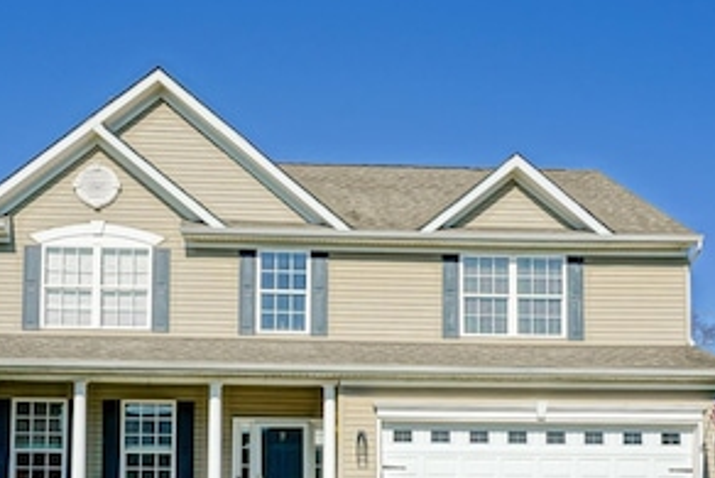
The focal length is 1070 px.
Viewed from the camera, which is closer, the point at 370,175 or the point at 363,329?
the point at 363,329

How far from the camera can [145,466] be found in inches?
701

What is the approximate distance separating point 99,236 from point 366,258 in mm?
4588

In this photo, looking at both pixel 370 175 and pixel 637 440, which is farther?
pixel 370 175

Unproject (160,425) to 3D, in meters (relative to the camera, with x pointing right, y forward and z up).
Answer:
(-3.31, 18.00, -3.14)

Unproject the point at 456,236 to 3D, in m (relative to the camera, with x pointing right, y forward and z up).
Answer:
(1.72, 18.56, 0.03)

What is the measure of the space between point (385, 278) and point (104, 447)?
5559 mm

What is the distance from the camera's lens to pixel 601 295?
1871 cm

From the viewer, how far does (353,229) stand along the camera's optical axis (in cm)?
1878

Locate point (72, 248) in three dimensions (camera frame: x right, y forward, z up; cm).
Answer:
(-487, 1857, -18)

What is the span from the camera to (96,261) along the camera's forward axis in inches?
731

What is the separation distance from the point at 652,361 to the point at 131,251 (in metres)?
9.00

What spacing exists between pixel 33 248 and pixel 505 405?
838 cm

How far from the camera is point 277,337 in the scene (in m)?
18.4

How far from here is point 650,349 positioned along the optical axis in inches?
715

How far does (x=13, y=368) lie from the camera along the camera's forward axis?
53.4ft

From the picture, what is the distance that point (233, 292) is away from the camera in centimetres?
1861

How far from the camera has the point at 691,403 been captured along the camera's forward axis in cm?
1680

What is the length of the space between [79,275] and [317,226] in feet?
13.6

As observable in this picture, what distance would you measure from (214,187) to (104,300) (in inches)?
109
